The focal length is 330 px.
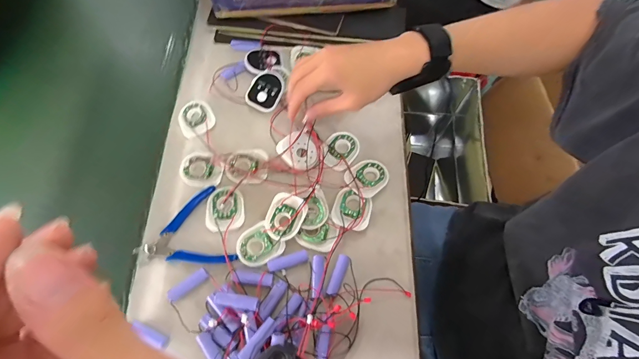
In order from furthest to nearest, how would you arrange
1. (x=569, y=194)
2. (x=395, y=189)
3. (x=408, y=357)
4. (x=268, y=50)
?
1. (x=268, y=50)
2. (x=395, y=189)
3. (x=408, y=357)
4. (x=569, y=194)

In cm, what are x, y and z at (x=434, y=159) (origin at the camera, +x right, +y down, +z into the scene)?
(42.6, -7.3, 122.5)

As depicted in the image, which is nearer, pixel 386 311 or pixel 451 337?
pixel 386 311

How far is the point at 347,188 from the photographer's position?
0.426 meters

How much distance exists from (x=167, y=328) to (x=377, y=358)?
0.793 ft

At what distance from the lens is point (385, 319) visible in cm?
38.6

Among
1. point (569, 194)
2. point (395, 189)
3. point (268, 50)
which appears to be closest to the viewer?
point (569, 194)

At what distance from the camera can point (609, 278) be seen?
290 millimetres

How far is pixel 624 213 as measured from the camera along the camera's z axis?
0.277 meters

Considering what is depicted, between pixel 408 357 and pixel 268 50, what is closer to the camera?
pixel 408 357

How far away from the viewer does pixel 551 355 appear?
34.5 centimetres

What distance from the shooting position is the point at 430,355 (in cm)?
47.7

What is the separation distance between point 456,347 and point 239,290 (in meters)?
0.320

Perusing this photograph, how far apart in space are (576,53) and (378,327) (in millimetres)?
371

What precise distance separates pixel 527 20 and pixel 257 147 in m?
0.352

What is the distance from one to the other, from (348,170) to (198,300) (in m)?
0.244

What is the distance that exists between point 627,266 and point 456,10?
2.618ft

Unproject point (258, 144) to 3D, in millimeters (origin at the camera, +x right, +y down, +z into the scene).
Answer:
(-86, -49, 467)

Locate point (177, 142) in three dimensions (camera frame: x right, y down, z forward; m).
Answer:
(-0.201, -0.053, 0.466)

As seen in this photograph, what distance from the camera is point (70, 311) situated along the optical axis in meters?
0.107

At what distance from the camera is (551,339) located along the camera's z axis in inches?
13.81

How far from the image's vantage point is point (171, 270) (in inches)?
15.82

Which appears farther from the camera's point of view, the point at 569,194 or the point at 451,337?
the point at 451,337
